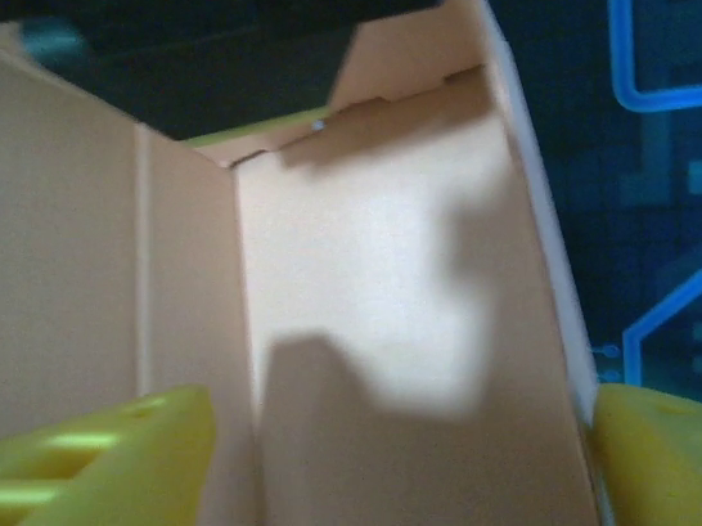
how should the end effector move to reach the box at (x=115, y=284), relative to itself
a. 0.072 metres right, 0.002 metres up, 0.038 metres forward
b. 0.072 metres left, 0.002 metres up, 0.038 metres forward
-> b
